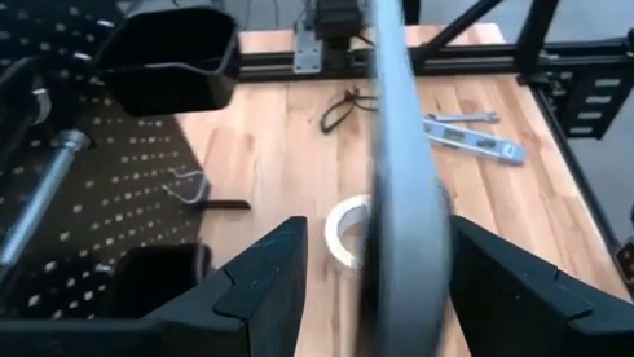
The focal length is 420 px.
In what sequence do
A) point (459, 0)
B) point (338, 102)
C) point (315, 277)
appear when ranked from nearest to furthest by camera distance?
point (315, 277) < point (338, 102) < point (459, 0)

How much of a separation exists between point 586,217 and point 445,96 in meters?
0.319

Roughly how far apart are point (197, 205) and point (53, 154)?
28.9 cm

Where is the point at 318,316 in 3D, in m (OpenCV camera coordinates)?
(0.003, 0.169, 0.522)

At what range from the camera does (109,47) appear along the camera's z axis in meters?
0.372

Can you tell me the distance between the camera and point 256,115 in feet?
2.517

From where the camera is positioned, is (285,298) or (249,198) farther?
(249,198)

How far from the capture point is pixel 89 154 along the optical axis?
1.199 feet

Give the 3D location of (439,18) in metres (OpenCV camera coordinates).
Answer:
(0.738, -0.964, 2.451)

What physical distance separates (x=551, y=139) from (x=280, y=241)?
2.365 feet

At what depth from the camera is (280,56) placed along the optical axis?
85.6cm

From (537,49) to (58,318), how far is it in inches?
32.33

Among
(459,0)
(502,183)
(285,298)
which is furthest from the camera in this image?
(459,0)

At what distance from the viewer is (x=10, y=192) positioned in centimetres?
27.3

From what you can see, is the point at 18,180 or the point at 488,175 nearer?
the point at 18,180

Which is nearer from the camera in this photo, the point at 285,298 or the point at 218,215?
the point at 285,298

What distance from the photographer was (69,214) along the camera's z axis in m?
0.337

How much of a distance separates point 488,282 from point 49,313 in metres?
0.332

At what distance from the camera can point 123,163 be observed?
1.361ft

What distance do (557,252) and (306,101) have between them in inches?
19.02

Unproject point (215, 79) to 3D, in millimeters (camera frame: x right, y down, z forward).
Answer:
(-83, -81, 348)

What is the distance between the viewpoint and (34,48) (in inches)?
12.24

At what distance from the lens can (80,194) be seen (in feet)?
1.154
